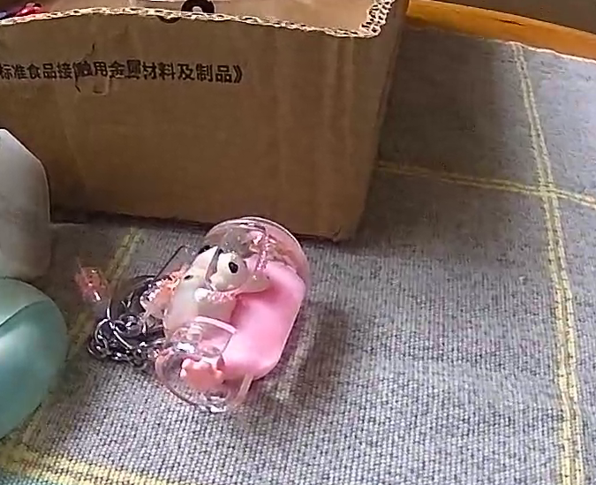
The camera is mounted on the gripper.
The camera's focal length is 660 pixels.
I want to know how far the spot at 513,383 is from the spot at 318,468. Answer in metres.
Approx. 0.064 meters
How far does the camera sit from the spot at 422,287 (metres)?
Approx. 0.207 meters
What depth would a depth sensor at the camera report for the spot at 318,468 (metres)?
Approx. 0.157 meters
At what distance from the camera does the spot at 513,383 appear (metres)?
Approx. 0.180 meters
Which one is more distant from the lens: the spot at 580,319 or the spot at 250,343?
The spot at 580,319
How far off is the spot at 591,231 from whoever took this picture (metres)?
Approx. 0.236 meters
